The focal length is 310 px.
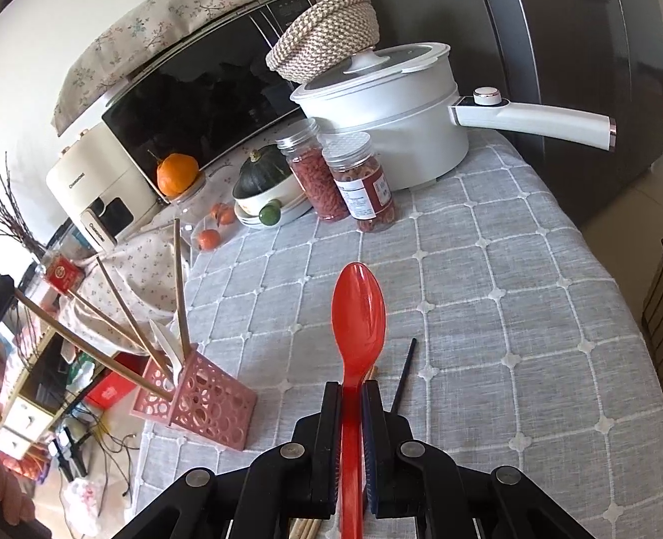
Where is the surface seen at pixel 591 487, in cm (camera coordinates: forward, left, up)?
(11.4, -18.0, -14.4)

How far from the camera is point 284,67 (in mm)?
377

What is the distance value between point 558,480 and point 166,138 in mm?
734

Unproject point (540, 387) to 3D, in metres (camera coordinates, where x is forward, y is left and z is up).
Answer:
(0.187, -0.163, -0.088)

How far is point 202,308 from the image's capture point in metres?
0.450

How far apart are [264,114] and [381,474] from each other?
636mm

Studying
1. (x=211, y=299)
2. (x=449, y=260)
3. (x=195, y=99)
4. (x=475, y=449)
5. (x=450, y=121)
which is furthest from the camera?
(x=195, y=99)

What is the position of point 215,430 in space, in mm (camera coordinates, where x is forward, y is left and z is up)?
(240, 109, -142)

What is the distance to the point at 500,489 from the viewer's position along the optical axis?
5.1 centimetres

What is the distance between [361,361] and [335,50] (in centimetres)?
38.0

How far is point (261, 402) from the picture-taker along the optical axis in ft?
0.967

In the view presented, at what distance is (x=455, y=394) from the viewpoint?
219 mm

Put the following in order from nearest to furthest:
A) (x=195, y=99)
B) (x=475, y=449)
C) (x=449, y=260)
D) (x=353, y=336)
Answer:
(x=353, y=336)
(x=475, y=449)
(x=449, y=260)
(x=195, y=99)

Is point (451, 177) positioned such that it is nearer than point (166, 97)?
Yes

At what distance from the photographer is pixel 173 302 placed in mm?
708

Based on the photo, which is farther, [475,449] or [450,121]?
[450,121]

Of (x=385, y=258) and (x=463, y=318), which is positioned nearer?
(x=463, y=318)

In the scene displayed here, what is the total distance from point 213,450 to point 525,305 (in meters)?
0.352

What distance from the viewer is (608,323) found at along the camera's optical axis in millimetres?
185

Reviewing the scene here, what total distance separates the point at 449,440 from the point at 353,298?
156mm

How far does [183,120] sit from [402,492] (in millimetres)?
642

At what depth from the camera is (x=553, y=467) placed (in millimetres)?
142

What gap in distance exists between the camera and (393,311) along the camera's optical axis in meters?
0.303
